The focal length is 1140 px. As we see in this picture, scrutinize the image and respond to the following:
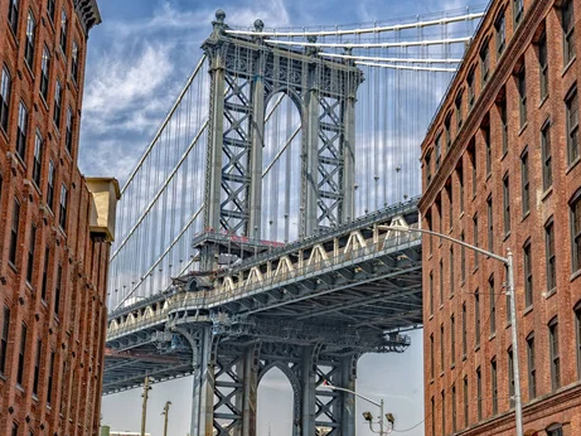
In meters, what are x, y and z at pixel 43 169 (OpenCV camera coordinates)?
(-8.39, -1.65, 38.39)

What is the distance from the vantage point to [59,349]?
137 feet

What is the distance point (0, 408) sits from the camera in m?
32.7

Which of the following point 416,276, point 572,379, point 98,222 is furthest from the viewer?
point 416,276

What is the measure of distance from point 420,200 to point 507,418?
21.7 meters

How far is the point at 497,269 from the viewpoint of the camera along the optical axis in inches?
1594

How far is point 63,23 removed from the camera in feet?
141

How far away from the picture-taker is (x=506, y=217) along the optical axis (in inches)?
1549

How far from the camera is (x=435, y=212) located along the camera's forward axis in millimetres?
54223

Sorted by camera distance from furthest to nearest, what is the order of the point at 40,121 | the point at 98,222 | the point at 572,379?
the point at 98,222, the point at 40,121, the point at 572,379

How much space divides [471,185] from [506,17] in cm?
786

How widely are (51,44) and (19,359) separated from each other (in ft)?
36.9

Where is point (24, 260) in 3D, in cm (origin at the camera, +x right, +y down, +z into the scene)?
(-815, 129, 3461)

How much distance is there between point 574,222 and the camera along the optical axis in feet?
102

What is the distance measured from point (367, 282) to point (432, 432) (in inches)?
1030

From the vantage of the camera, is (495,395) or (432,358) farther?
(432,358)

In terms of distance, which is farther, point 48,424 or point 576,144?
point 48,424

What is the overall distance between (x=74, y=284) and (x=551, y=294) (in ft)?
68.6

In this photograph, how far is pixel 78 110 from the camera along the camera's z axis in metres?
45.5

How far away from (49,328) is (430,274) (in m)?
22.4

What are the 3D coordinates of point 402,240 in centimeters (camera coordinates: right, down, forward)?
(699, 138, 7103)

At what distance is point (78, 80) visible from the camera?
4621cm
